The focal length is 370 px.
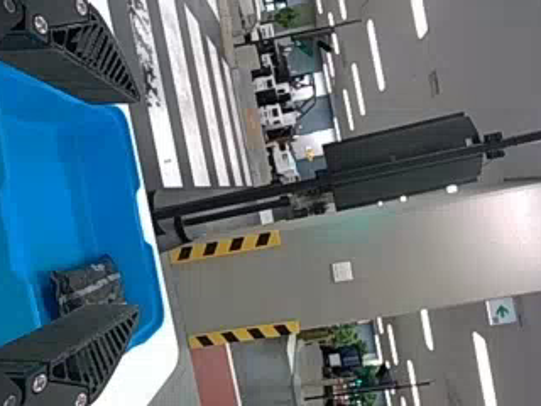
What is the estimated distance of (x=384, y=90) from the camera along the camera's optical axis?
21.828 ft

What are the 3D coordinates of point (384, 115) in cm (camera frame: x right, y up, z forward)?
(218.7, 167.2, 700.9)

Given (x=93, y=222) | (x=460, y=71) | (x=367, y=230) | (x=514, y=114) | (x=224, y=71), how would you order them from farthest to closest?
1. (x=224, y=71)
2. (x=460, y=71)
3. (x=514, y=114)
4. (x=367, y=230)
5. (x=93, y=222)

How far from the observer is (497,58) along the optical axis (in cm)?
286.5

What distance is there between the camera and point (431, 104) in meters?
4.465

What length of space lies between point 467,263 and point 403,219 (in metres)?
0.501

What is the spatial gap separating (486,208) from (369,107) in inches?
238.47

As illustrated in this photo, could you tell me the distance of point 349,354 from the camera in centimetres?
827.7

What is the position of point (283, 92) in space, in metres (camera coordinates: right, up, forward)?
(0.338, 2.977, 9.841)

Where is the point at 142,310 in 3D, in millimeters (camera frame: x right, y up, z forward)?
(-185, -155, 531)

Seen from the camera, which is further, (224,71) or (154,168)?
(224,71)

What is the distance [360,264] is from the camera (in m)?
2.459

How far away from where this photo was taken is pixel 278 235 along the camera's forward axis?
2.510 m

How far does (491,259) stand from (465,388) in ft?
11.970

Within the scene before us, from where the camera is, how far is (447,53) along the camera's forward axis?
12.429ft

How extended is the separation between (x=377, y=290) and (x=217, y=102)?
3.592m

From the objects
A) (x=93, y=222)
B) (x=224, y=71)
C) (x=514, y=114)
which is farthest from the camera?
(x=224, y=71)

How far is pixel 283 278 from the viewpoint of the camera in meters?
2.518

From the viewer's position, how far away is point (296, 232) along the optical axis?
2502 mm

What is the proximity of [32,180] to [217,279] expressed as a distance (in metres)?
2.207

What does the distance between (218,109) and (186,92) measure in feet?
4.522

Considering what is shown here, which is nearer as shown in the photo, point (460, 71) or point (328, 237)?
point (328, 237)

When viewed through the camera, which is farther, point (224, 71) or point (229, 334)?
point (224, 71)
